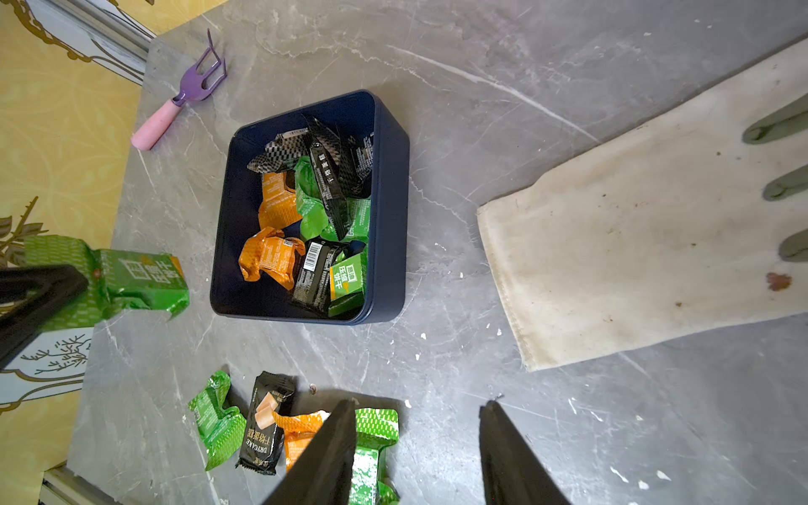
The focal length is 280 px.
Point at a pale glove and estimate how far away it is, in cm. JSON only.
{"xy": [633, 227], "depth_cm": 19.6}
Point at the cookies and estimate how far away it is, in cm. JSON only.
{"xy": [315, 219], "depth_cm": 28.8}
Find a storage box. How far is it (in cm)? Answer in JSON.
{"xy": [388, 210], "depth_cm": 24.6}
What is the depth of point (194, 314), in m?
0.378
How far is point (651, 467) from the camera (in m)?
0.180
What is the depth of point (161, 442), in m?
0.366
